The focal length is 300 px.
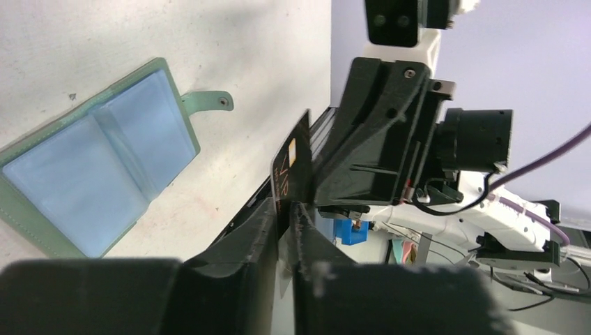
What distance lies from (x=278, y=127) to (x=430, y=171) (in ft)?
0.887

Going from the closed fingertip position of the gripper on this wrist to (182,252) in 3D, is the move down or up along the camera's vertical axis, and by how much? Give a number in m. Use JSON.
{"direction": "down", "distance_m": 0.074}

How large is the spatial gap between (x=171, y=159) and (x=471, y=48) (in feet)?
2.018

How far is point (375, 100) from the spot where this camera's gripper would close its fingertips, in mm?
110

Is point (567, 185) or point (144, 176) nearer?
point (144, 176)

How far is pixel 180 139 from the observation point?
0.295m

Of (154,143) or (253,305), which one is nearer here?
(253,305)

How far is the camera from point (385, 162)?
217mm

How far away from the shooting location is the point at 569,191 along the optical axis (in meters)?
0.658

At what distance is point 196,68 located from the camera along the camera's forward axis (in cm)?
30.4

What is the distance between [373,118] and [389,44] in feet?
0.256

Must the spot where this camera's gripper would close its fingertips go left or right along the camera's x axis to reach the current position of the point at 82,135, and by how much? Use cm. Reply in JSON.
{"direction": "left", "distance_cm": 14.2}

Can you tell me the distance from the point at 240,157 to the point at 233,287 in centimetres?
37.5

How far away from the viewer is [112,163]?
23.4 cm

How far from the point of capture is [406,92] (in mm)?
198

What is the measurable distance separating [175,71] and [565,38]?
2.192ft

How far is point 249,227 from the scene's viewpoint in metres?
0.104

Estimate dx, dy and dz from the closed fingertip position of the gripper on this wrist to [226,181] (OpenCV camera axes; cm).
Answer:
(-8.2, -0.4, 23.9)

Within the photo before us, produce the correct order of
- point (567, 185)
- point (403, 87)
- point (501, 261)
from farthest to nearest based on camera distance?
point (567, 185)
point (501, 261)
point (403, 87)

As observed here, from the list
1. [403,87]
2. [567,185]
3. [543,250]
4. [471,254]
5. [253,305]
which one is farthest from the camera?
[567,185]

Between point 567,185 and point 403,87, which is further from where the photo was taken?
point 567,185

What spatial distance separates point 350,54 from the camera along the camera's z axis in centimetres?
69.2

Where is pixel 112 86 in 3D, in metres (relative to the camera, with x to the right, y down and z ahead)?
(-0.135, -0.063, 0.223)

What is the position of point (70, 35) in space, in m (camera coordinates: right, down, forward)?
(-0.144, -0.088, 0.193)

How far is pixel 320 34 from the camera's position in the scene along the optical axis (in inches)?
23.69

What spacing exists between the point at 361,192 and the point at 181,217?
0.674 ft

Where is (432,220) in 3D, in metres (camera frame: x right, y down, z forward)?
(0.225, 0.080, 0.487)
